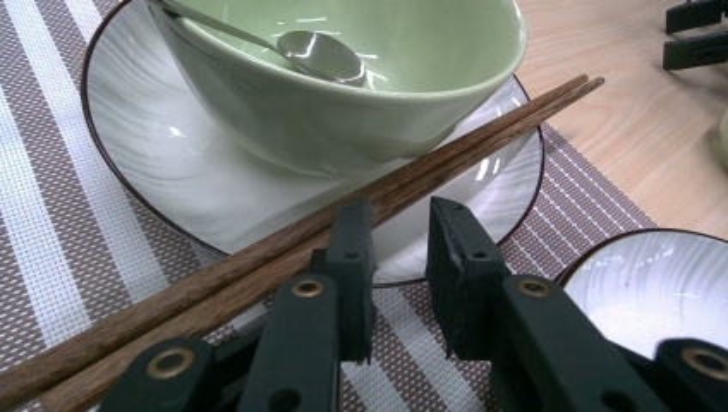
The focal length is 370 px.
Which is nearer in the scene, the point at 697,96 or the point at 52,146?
the point at 52,146

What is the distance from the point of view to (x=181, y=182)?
5.25 inches

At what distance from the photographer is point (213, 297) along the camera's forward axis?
0.08 m

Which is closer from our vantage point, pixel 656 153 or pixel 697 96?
pixel 656 153

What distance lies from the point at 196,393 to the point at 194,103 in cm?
13.9

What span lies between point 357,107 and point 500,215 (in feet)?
0.27

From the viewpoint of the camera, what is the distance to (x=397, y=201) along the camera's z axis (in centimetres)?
10.8

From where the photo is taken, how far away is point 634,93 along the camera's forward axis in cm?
28.1

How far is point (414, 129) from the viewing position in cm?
10.3

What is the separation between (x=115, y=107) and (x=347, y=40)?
10.6 centimetres

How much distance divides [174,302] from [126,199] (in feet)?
0.26

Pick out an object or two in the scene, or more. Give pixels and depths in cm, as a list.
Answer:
- small white plate (155, 146): 13.7 cm
- metal spoon (321, 55): 16.4 cm
- large dark-rimmed white plate (653, 284): 14.4 cm
- green bowl (387, 110): 9.1 cm

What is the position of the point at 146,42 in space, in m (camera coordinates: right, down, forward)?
(-0.090, -0.068, 0.152)

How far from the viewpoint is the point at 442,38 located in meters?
0.16

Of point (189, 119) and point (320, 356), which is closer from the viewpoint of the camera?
point (320, 356)

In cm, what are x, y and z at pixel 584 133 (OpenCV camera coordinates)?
(13.9, -4.6, 23.4)

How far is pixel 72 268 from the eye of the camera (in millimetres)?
119

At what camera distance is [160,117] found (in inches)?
5.77
